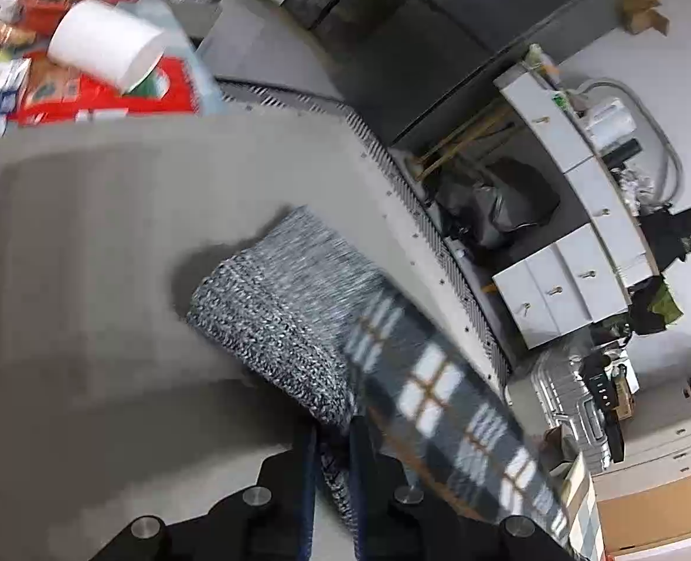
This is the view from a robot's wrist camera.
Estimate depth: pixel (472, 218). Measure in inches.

51.8

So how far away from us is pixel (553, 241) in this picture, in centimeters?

116.2

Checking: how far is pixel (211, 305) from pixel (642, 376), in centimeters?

185.0

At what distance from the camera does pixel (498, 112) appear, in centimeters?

111.2

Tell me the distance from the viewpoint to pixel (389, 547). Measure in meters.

0.059

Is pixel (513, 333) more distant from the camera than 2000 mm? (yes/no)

No

